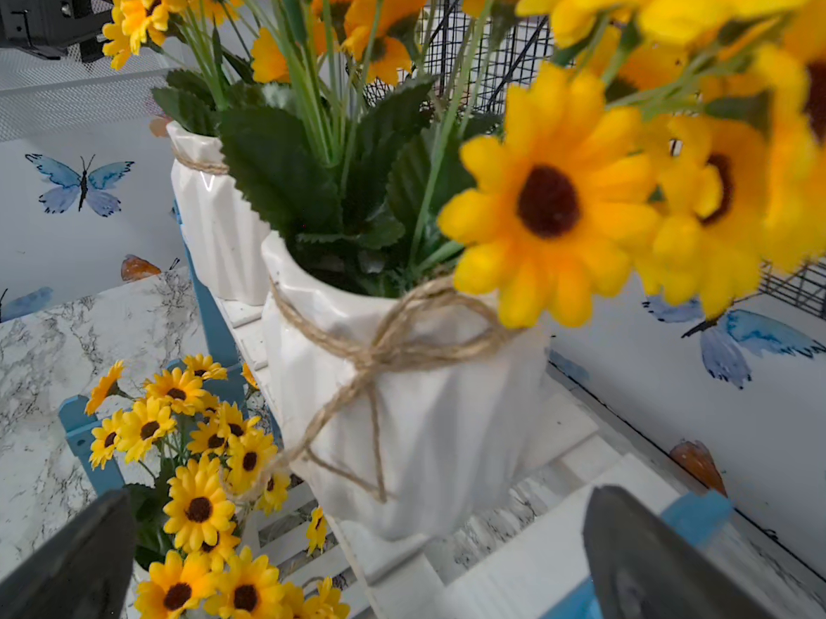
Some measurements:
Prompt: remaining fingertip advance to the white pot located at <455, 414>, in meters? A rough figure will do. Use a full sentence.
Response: The fingertips would draw level with the white pot located at <455, 414> after a forward move of 0.03 m.

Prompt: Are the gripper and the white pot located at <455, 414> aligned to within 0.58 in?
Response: No

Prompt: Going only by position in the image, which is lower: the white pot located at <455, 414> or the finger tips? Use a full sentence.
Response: In the image, the finger tips appear lower than the white pot located at <455, 414>.

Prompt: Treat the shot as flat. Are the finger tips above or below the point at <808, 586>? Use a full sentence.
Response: In the shot, the finger tips are above the point at <808, 586>.

